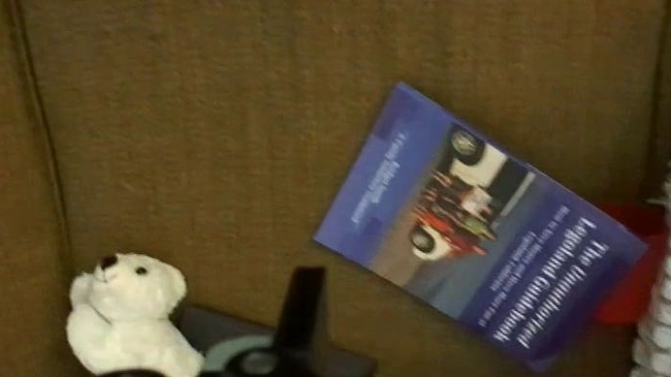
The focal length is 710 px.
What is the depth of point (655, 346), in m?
0.557
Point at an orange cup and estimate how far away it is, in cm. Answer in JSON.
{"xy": [634, 279], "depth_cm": 56.7}
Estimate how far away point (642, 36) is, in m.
0.568
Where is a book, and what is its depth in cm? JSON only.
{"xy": [478, 228], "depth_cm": 58.3}
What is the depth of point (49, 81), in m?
0.604
